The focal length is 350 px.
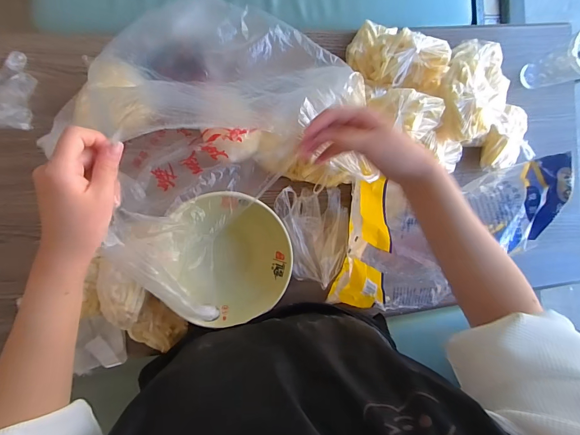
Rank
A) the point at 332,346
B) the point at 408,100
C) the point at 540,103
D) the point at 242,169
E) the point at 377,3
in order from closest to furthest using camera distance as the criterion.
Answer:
the point at 332,346 → the point at 408,100 → the point at 242,169 → the point at 540,103 → the point at 377,3

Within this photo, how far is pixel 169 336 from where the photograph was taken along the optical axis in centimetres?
61.4

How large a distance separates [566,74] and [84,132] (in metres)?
0.796

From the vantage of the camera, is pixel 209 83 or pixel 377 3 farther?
pixel 377 3

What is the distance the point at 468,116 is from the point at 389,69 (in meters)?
0.157

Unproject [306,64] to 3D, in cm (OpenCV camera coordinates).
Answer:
(2.7, -23.2, 53.2)

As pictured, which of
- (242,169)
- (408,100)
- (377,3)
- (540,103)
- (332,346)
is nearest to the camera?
(332,346)

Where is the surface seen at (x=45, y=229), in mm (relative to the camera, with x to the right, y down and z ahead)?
(-210, 11, 311)

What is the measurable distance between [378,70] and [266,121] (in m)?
0.227

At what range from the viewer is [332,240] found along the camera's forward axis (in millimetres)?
643

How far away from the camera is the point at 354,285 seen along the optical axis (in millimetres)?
627

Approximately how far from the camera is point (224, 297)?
608mm

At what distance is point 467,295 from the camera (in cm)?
38.6

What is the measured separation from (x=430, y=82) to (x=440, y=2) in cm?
58.0

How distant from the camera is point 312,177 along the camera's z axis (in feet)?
2.066

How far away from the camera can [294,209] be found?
0.655 metres

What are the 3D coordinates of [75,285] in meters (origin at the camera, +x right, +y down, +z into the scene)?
(-0.194, 0.062, 0.327)

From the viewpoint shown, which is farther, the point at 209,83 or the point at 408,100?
the point at 408,100

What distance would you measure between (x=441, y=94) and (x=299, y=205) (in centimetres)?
30.7

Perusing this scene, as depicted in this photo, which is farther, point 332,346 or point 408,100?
point 408,100

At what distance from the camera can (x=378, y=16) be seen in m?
1.000

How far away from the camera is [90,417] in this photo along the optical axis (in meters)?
0.376

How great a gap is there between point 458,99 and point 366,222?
24.9 cm
